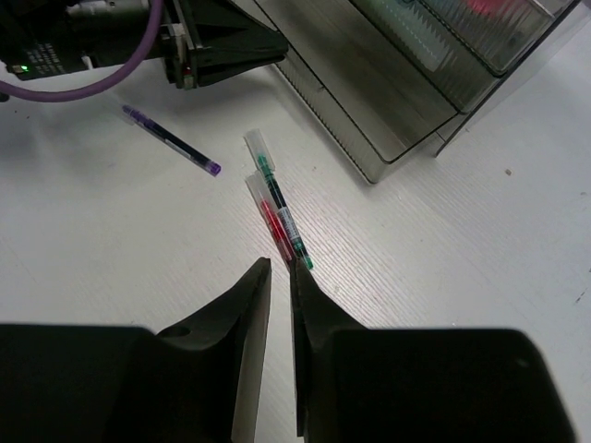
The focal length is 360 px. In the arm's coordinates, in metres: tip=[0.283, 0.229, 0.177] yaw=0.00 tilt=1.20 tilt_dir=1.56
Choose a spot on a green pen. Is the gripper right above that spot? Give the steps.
Green pen: at (253, 137)
Going straight down, the gripper lands at: (281, 305)
Gap right in the picture ≈ -0.029 m
Gap up in the picture ≈ 0.152 m
Picture right, in the arm's axes = (cos(yaw), sin(yaw)) = (cos(0.00), sin(0.00)) = (1.000, 0.000)
Picture up, in the arm's axes = (-sin(yaw), cos(yaw)) = (0.000, 1.000)
Move = gap right · picture right + gap up · picture up = -0.029 · (1.000, 0.000) + 0.152 · (0.000, 1.000) = (-0.029, 0.152) m
New position = tip + move = (0.283, 0.229) + (-0.029, 0.152) = (0.254, 0.381) m
Length of the move = √((-0.029)² + 0.152²) = 0.155 m
Lined up (within 0.02 m)? 0.155 ≥ 0.02, so no
